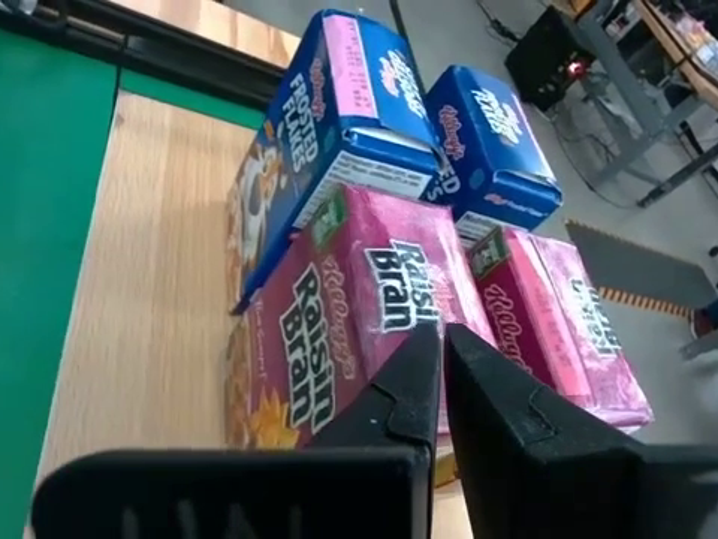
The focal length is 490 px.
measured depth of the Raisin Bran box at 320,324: 5.2 inches
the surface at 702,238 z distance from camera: 133.2 inches
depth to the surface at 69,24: 18.7 inches
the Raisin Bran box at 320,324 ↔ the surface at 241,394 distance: 2.8 inches
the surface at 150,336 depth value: 8.4 inches
